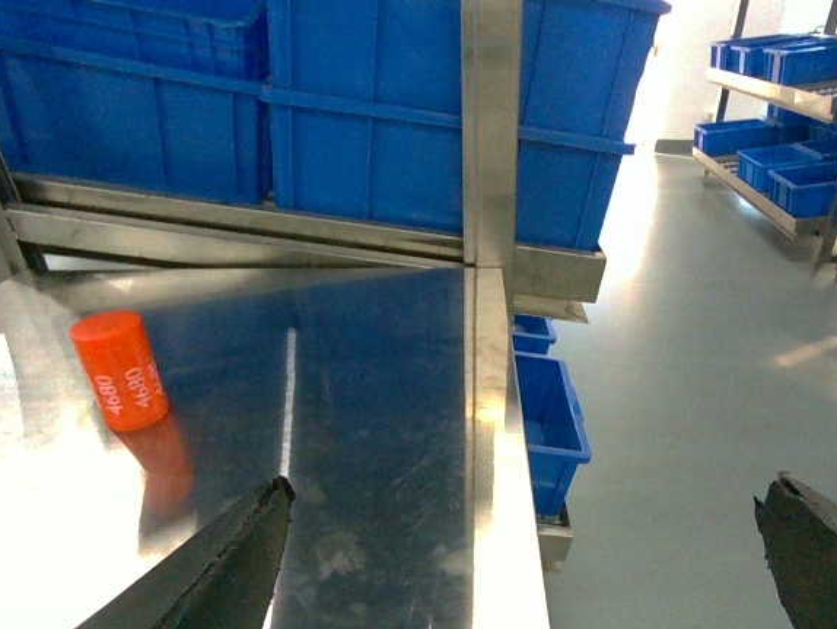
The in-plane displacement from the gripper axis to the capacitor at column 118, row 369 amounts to 27 cm left and 15 cm down.
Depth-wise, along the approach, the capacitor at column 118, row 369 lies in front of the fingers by 29 cm.
